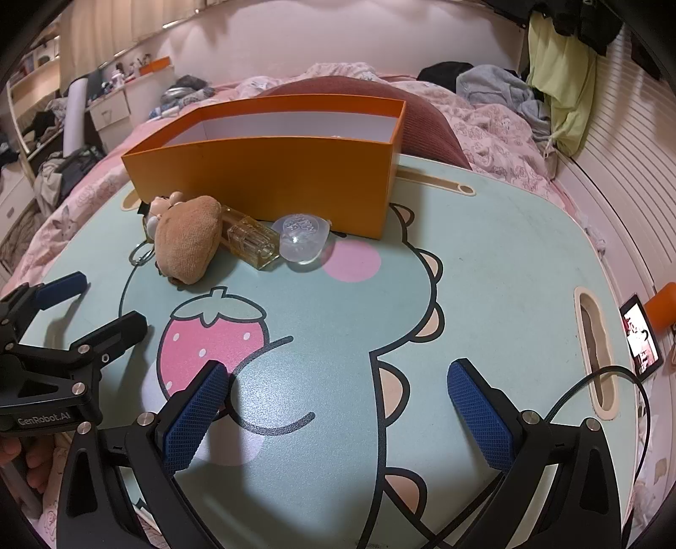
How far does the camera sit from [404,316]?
13.1cm

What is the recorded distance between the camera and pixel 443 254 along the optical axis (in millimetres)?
159

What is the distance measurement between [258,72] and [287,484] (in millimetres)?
1523

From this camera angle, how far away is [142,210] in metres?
0.146

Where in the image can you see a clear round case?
[302, 238]

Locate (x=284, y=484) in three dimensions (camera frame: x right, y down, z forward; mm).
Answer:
(-21, 80, 82)

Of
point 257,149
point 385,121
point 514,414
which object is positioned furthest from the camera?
point 385,121

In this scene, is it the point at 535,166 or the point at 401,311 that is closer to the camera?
the point at 401,311

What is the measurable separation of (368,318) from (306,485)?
0.086 m

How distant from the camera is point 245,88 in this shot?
0.620 metres

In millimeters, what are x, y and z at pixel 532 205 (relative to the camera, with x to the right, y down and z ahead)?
(201, -84, 203)

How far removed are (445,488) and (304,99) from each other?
30.3 cm

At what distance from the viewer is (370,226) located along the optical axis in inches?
6.28

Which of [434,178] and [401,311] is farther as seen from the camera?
[434,178]

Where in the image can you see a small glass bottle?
[251, 243]

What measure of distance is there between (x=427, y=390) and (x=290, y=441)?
64 mm

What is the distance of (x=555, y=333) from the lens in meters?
0.120

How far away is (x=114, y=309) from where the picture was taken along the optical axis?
131 mm

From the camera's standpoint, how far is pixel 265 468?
86 millimetres
